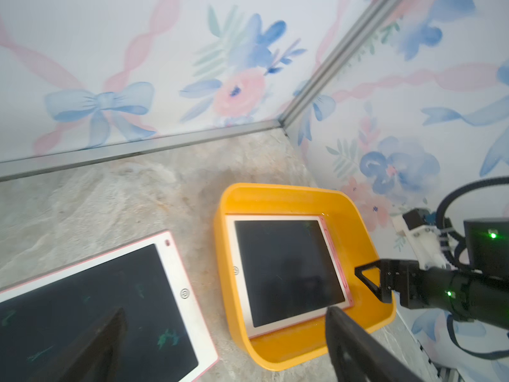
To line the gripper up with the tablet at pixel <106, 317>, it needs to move 4.7 centimetres to the left.
